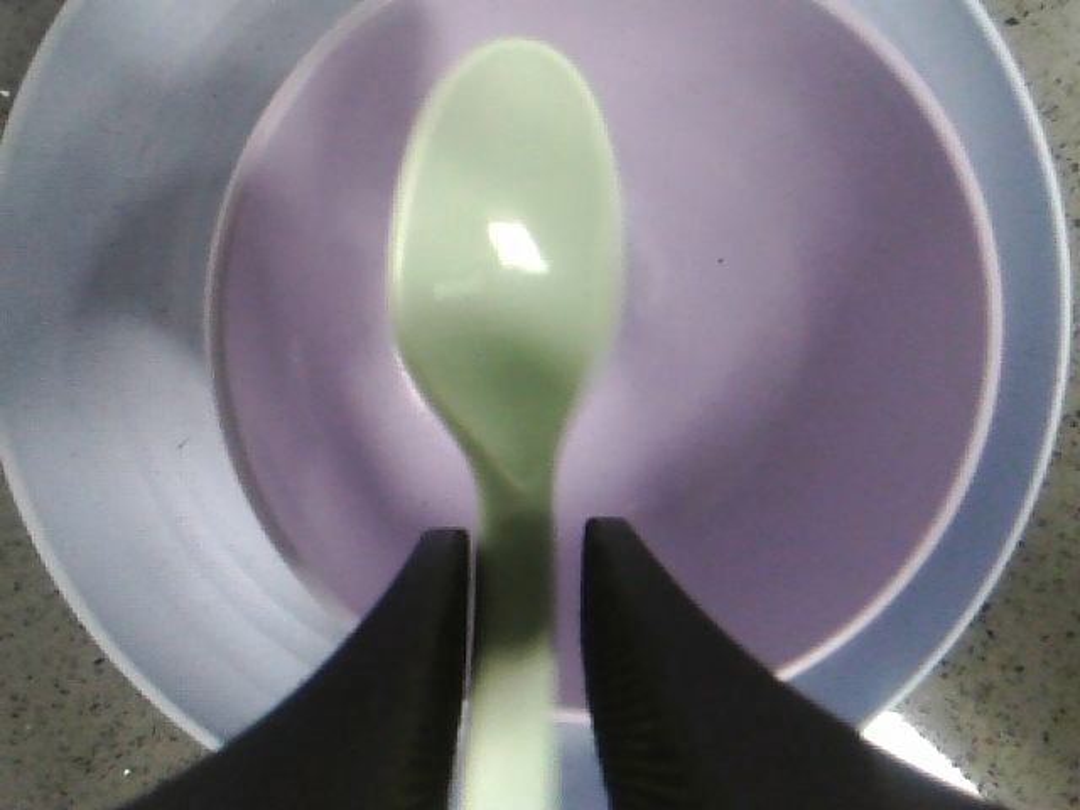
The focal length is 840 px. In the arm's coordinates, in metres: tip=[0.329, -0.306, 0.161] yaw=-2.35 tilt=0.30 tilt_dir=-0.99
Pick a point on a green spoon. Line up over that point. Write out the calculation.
Green spoon: at (508, 215)
Spot straight below the gripper: (525, 578)
Error right in the image ≈ -0.002 m
Error up in the image ≈ 0.054 m
Image right, in the arm's axes = (cos(yaw), sin(yaw)) = (cos(-2.35), sin(-2.35)) = (-0.703, -0.711)
Image up, in the arm's axes = (-sin(yaw), cos(yaw)) = (0.711, -0.703)
Move = error right * image right + error up * image up = -0.002 * (-0.703, -0.711) + 0.054 * (0.711, -0.703) = (0.040, -0.037) m
Target = tip + move = (0.329, -0.306) + (0.040, -0.037) = (0.369, -0.343) m
Distance to move = sqrt(0.040^2 + (-0.037)^2) = 0.054 m
Already lined up (within 0.02 m)? 0.054 >= 0.02, so no
